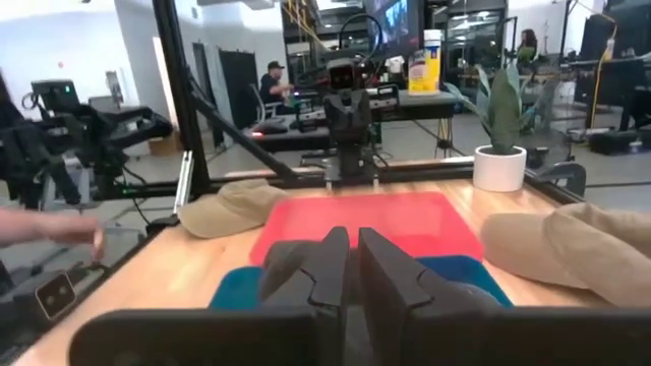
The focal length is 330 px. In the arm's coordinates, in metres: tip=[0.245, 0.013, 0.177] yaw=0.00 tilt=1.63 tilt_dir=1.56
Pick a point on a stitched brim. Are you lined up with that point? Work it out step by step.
Stitched brim: pixel (519, 252)
Spot straight below the gripper: below the picture
Gap right in the picture ≈ 0.222 m
Gap up in the picture ≈ 0.264 m
Picture right, in the arm's axes = (cos(yaw), sin(yaw)) = (cos(0.00), sin(0.00)) = (1.000, 0.000)
Picture up, in the arm's axes = (-sin(yaw), cos(yaw)) = (0.000, 1.000)
Move = gap right * picture right + gap up * picture up = 0.222 * (1.000, 0.000) + 0.264 * (0.000, 1.000) = (0.222, 0.264) m
Goal = tip + move = (0.245, 0.013) + (0.222, 0.264) = (0.467, 0.277) m
Distance to move = sqrt(0.222^2 + 0.264^2) = 0.345 m
Lined up (within 0.02 m)? 0.345 >= 0.02, so no
